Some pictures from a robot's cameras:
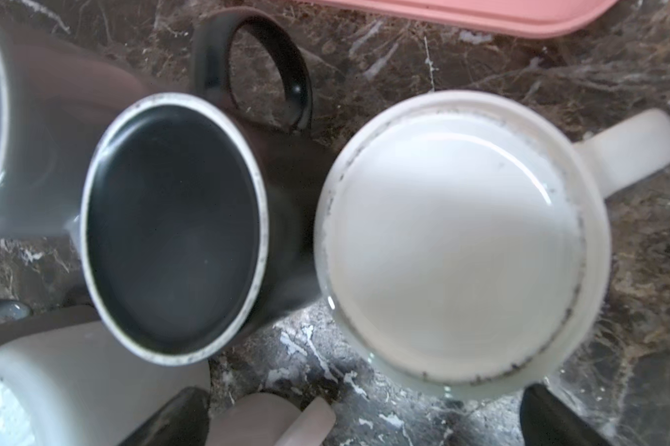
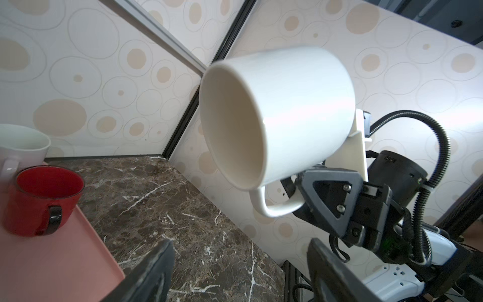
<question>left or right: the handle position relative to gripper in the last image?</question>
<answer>Left</answer>
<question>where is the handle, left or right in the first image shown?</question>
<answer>Left</answer>
